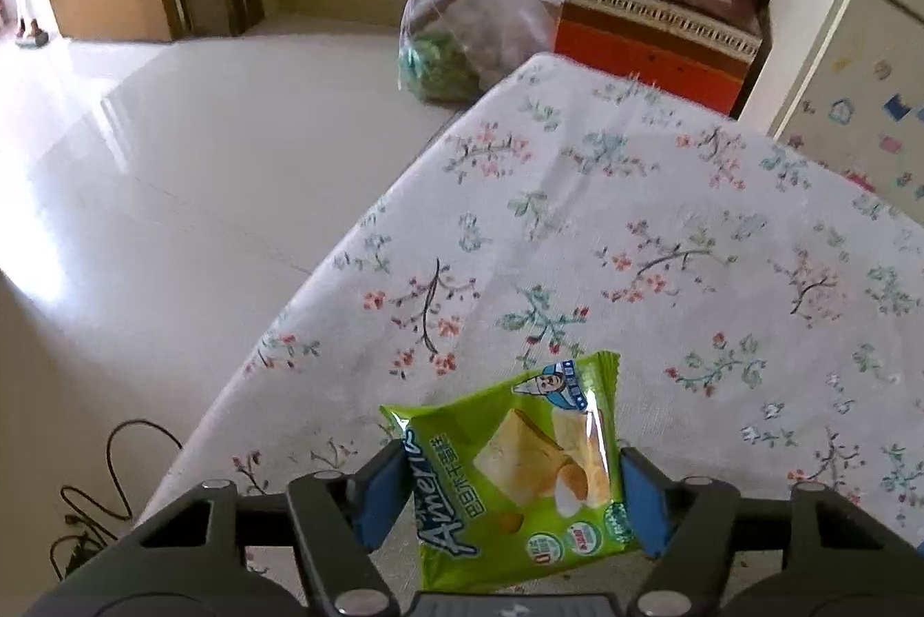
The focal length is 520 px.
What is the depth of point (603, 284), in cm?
22.7
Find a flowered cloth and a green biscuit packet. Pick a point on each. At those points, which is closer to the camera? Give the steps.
Flowered cloth: pixel (790, 327), depth ≈ 22.7 cm
Green biscuit packet: pixel (518, 492), depth ≈ 13.3 cm
Comparison: 13.3 < 22.7
Answer: green biscuit packet
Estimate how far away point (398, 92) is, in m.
0.729
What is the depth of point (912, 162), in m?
0.262
